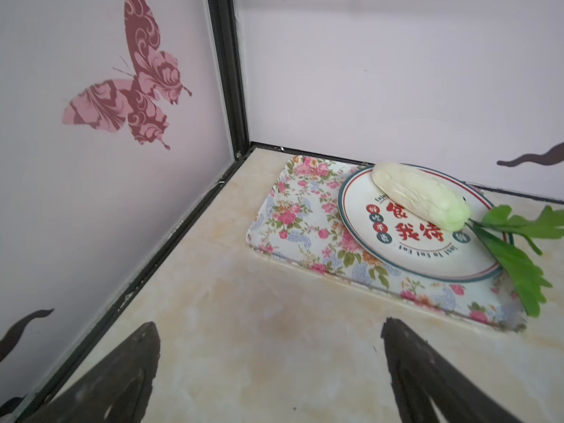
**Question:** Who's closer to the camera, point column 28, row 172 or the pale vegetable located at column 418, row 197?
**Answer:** Checking point column 28, row 172 against the pale vegetable located at column 418, row 197, the one with less depth is point column 28, row 172.

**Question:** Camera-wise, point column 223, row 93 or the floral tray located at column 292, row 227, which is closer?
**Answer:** Comparing point column 223, row 93 with the floral tray located at column 292, row 227, the nearer to the camera is the floral tray located at column 292, row 227.

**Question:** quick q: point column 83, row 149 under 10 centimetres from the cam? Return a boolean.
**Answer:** false

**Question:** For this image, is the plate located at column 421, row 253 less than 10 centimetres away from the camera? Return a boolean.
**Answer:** false

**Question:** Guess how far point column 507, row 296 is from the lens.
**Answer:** Point column 507, row 296 is at a depth of 26.0 centimetres.

